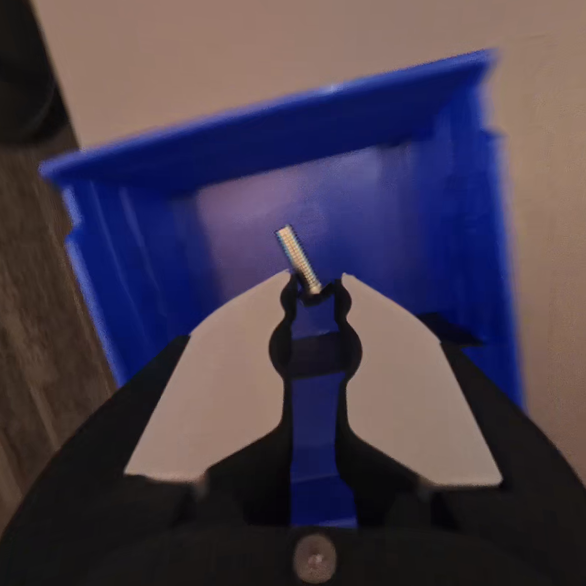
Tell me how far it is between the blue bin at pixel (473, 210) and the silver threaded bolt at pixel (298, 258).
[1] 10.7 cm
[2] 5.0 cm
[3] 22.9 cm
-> 1
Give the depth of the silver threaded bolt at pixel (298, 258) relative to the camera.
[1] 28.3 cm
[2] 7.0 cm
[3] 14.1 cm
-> 3
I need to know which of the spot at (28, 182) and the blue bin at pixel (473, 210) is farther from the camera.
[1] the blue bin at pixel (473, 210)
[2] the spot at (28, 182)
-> 2
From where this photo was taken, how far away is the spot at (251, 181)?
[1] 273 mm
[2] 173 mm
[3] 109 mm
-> 1
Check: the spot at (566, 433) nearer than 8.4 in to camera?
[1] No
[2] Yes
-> 1
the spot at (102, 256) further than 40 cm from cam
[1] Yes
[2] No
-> 2
